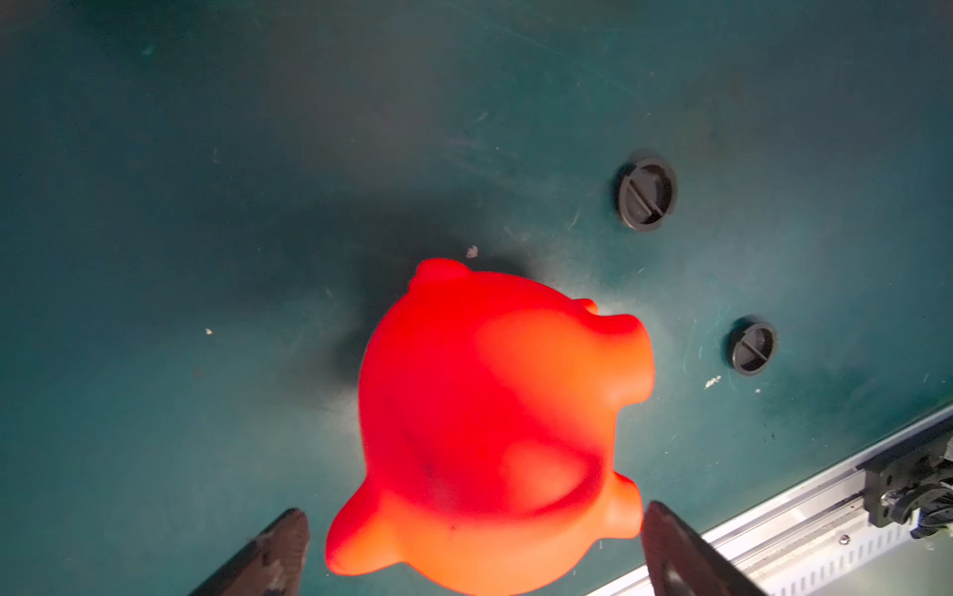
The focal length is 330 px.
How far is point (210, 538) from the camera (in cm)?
18.7
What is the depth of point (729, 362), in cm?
22.9
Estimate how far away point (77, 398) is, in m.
0.156
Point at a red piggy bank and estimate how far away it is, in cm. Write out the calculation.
Location: (501, 375)
Edges: (359, 410), (612, 460)
Apparent size = √((612 - 359)² + (460 - 410)²) = 258 px
Physical size ≈ 8.3 cm
Depth = focal length · physical size / apparent size = 330 · 8.3 / 258 = 10.6 cm
